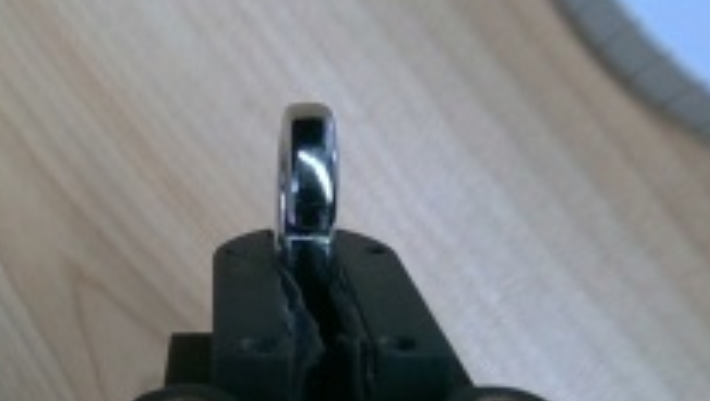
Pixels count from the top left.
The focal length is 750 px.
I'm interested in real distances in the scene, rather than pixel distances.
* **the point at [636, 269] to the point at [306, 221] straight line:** 10.8 centimeters
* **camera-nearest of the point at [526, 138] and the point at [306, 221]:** the point at [306, 221]
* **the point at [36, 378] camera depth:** 15.5 centimeters
